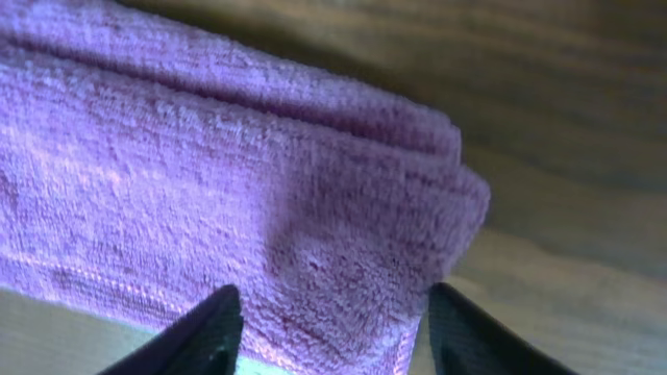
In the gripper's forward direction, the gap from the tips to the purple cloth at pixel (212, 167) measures 1.9 cm.
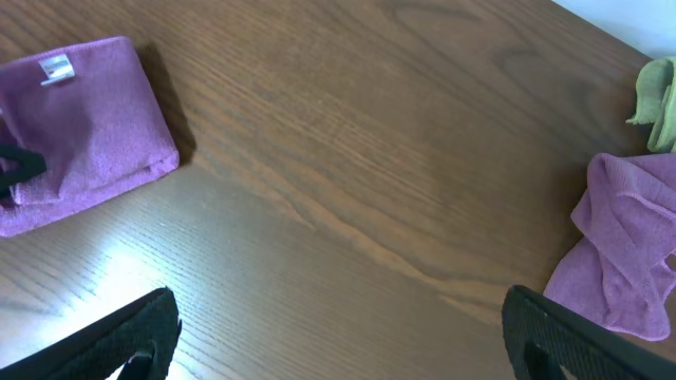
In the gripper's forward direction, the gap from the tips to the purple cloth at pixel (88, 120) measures 21.7 cm.
